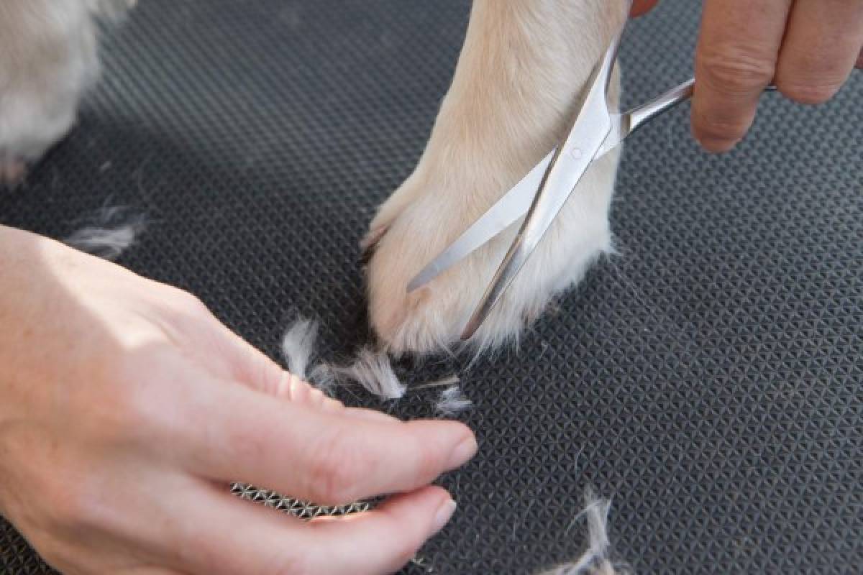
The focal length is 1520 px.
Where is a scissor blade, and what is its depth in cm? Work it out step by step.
Location: (549, 198)
Edges: (465, 340), (603, 91)
Size in the image = √((603 - 465)² + (340 - 91)²) = 285 px
Physical size ≈ 6.5 cm
Distance = focal length · physical size / size in the image = 1520 · 6.5 / 285 = 34.7 cm
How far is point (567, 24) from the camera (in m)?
0.36
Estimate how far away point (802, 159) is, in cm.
40.9
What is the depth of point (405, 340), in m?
0.36
